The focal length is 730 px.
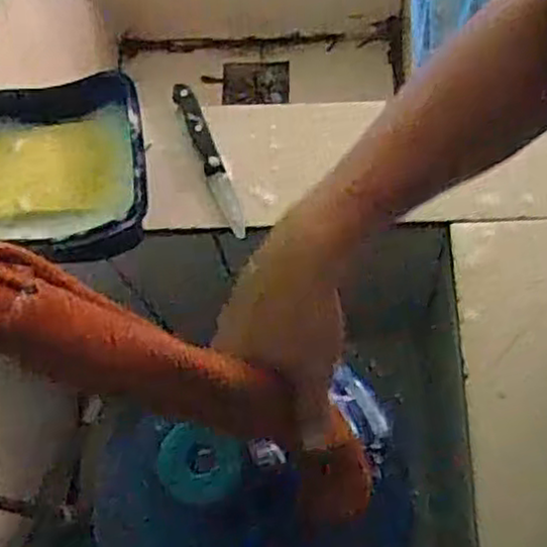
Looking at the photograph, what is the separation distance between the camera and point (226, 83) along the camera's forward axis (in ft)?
3.99

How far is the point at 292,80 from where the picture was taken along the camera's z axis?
1.25 meters

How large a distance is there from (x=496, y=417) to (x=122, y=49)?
2.984 ft

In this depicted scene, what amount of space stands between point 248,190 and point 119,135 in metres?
0.13

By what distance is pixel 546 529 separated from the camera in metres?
0.55

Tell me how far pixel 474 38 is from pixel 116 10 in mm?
867

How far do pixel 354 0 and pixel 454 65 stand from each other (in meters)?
0.78

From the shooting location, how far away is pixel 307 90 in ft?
4.14

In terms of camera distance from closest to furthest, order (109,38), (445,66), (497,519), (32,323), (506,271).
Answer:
(32,323), (445,66), (497,519), (506,271), (109,38)

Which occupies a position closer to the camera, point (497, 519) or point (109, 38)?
point (497, 519)

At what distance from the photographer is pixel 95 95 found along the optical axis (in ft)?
2.15

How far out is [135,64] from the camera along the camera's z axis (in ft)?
3.97

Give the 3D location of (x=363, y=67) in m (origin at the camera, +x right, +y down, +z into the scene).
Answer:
(0.156, -0.354, 1.243)

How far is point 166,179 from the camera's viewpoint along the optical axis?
0.71 meters

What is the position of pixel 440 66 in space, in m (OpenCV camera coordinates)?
(0.100, -0.124, 0.429)

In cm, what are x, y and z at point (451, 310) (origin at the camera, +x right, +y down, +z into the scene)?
(15.5, 3.2, 62.2)

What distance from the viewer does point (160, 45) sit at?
1230 millimetres

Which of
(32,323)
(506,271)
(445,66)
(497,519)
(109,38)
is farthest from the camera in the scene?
(109,38)

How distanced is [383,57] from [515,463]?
834mm

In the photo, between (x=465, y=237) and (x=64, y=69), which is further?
(x=64, y=69)

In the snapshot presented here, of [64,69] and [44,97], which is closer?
[44,97]

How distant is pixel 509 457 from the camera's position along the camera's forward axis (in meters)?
0.57

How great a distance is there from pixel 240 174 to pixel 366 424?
0.27 meters
